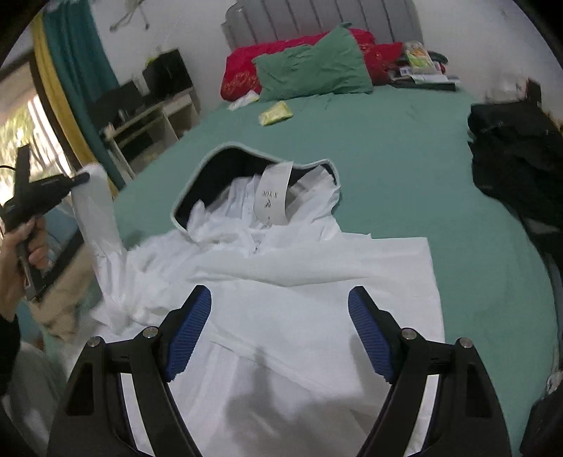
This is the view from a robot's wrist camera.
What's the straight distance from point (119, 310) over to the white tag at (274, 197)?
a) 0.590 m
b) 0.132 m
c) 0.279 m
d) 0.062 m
c) 0.279 m
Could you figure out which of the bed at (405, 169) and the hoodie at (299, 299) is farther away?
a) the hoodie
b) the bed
b) the bed
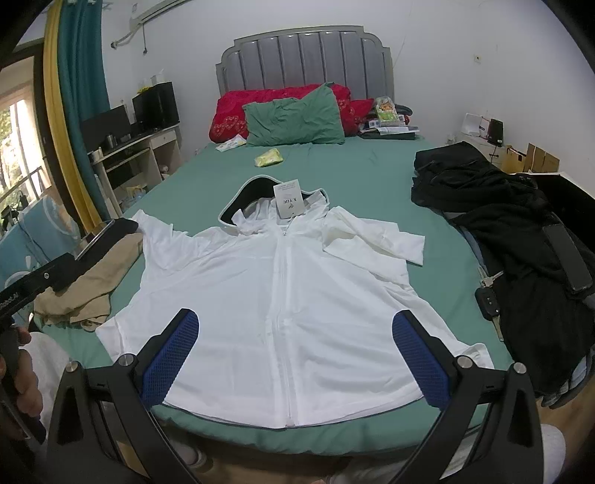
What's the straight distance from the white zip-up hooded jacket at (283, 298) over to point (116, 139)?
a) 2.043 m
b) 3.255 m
a) 2.043 m
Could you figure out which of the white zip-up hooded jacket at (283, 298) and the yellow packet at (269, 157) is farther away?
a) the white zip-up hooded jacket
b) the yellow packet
b) the yellow packet
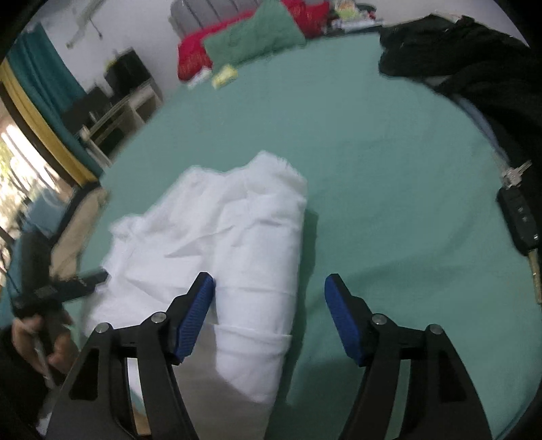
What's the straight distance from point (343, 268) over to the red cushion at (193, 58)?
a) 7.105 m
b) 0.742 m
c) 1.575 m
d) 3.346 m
c) 1.575 m
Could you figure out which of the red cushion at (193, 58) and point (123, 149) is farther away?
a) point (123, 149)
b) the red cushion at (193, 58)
b) the red cushion at (193, 58)
